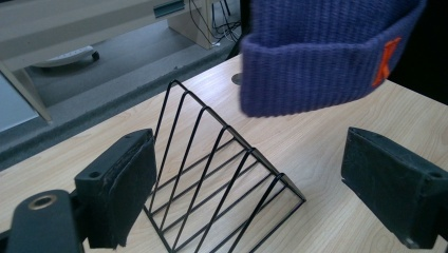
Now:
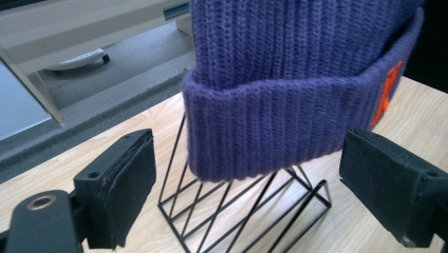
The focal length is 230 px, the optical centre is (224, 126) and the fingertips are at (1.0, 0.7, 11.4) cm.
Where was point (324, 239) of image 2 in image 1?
[298, 231]
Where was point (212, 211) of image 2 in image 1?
[186, 209]
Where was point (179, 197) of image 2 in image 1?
[157, 194]
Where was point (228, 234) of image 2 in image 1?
[200, 232]
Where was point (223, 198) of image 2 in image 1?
[194, 198]
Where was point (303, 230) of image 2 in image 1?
[278, 223]
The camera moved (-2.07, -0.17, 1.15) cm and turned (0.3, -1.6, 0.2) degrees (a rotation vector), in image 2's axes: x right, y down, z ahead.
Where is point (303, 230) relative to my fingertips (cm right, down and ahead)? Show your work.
In image 1: (278, 223)
Lens distortion: small
Without the rotation = (278, 223) rotated by (-0.3, 1.6, -0.2) degrees = (285, 225)
Shift in x = 285 - 303 = -18 px
Pixels from centre = 285 - 224 = 61 px
Depth = (focal length × move right - pixels from centre × move ahead) / shift = (230 × (-2.07) - 61 × 1.15) / (-18) = (-476.1 - 70.15) / (-18) = -546.25 / (-18) = 30.3 cm
Right of the camera = (x - centre x) × depth / focal length = (303 - 224) × 30.3 / 230 = 10.4 cm
Down from the camera = (y - centre y) × depth / focal length = (230 - 126) × 30.3 / 230 = 13.7 cm
From the fingertips = (right, down, depth) - fingertips = (10.4, 13.7, 30.3) - (1.0, 0.7, 11.4) = (9.4, 13.0, 18.9) cm
If I closed now, would that point be between the fingertips? no
